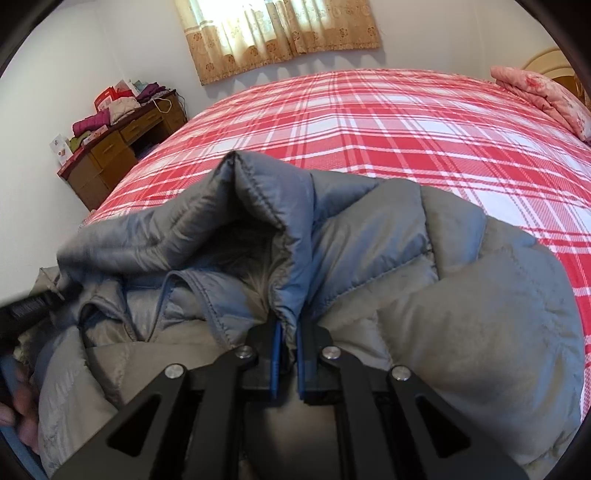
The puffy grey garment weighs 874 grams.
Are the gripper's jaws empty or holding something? The jaws are holding grey fabric.
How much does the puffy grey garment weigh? The puffy grey garment weighs 874 grams.
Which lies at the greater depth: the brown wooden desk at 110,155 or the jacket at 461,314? brown wooden desk
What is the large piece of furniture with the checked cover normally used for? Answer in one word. Sleeping
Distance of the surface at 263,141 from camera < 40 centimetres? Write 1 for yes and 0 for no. 1
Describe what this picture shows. A black gripper with blue tips is holding a puffy grey garment in front of a bed with a red and white plaid cover, with a wooden desk and a curtained window behind.
